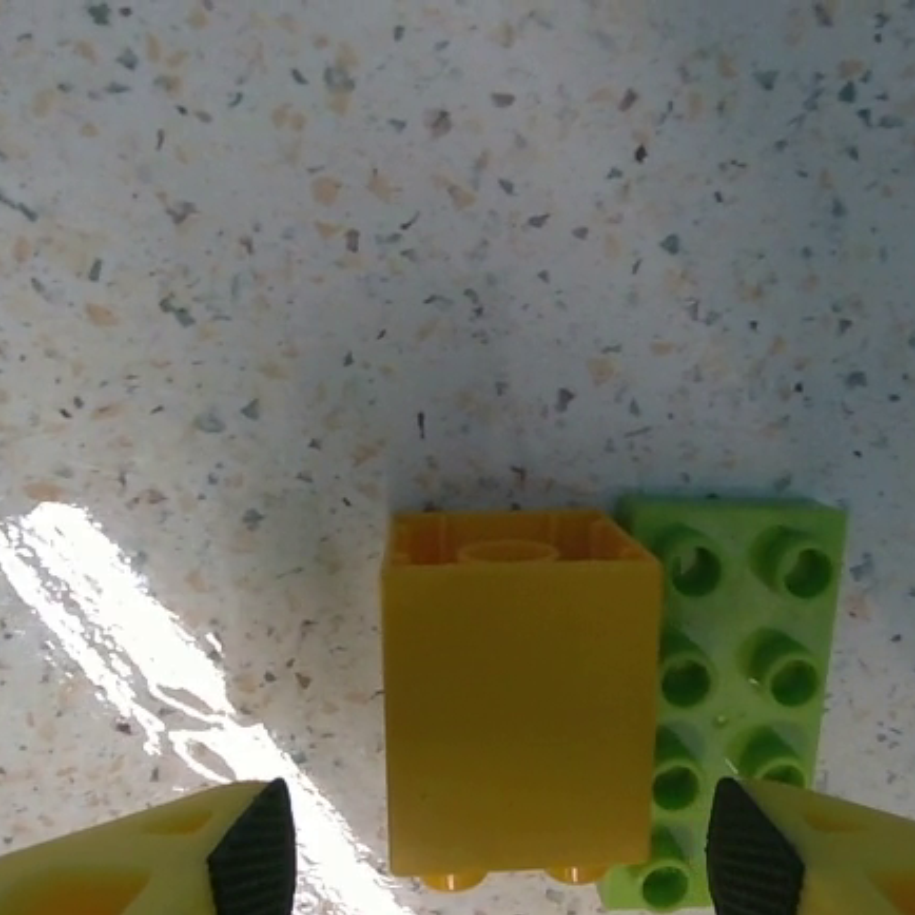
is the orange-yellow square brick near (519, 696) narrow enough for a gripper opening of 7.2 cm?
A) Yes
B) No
A)
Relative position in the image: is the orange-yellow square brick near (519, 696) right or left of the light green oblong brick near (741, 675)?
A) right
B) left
B)
